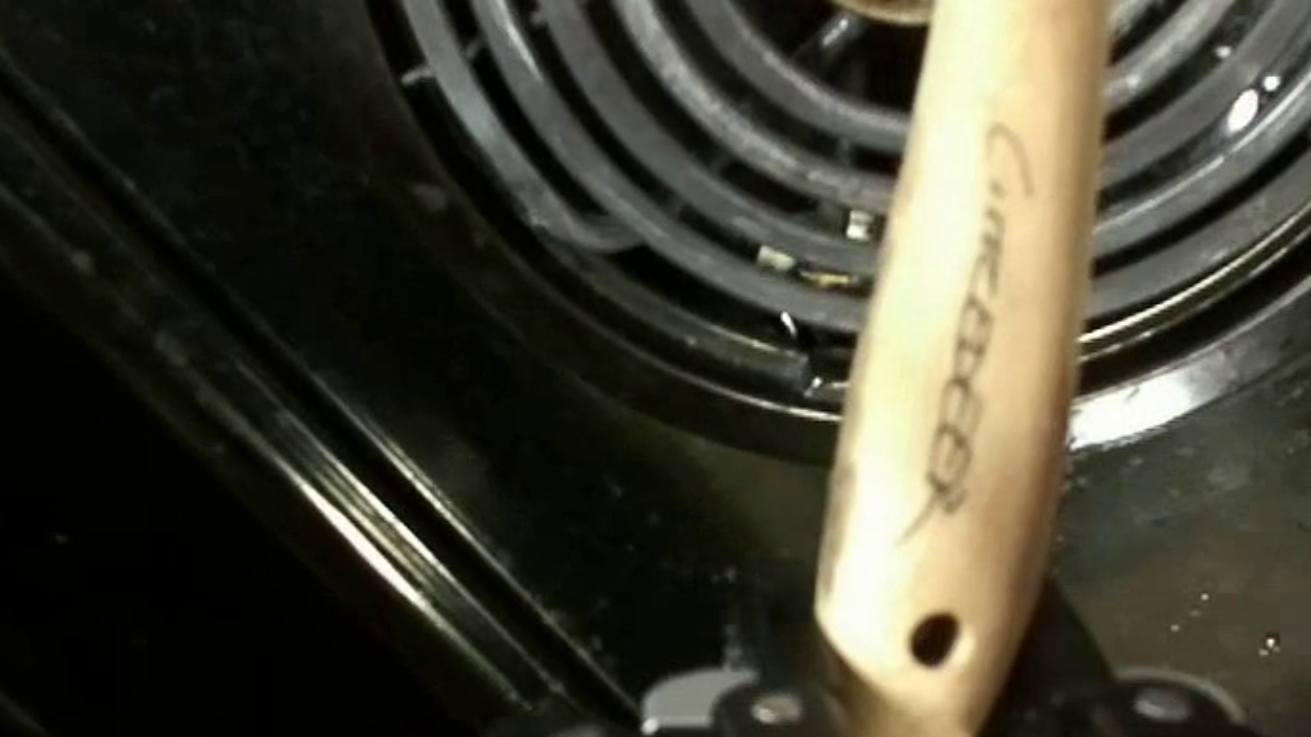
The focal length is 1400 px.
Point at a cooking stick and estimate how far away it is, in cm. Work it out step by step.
Pixel: (955, 418)
Endpoints: (875, 293), (1081, 328)
Apparent span = sqrt((1081 - 875)^2 + (328 - 293)^2) = 209 px
Physical span ≈ 2.0 cm
Distance = focal length * physical span / apparent span = 1400 * 2.0 / 209 = 13.4 cm
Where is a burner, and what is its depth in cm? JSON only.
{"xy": [666, 92], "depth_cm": 25.1}
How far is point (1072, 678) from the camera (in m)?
0.139
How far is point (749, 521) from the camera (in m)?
0.301
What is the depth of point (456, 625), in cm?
30.4
